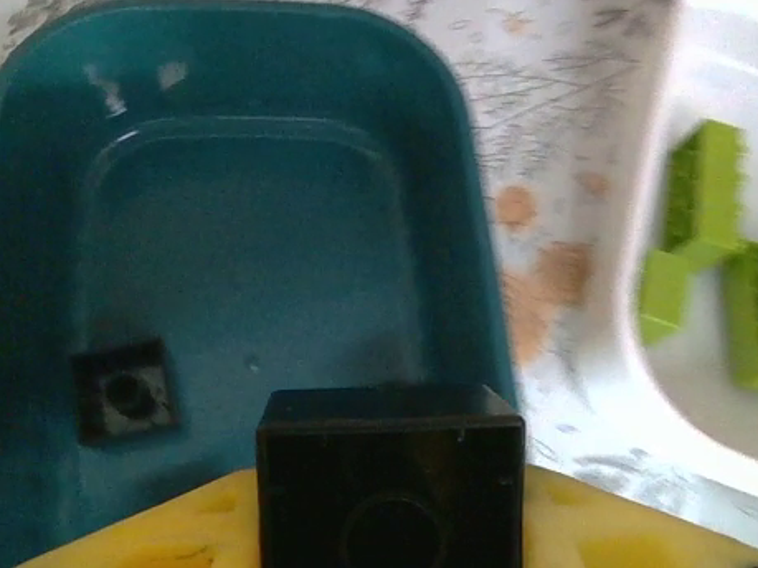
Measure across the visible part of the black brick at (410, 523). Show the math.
True size: about 3.0 cm
Opposite edges: (260, 523), (522, 523)
Size in the image = 522 - 260 = 262 px
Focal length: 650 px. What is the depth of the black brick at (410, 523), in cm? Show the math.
Distance = focal length * true size / size in the image = 650 * 3.0 / 262 = 7.4 cm
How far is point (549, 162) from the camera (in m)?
0.312
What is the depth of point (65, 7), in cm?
30.1
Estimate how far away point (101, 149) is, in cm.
26.7
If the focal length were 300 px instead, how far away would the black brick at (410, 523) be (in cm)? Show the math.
Distance = focal length * true size / size in the image = 300 * 3.0 / 262 = 3.4 cm
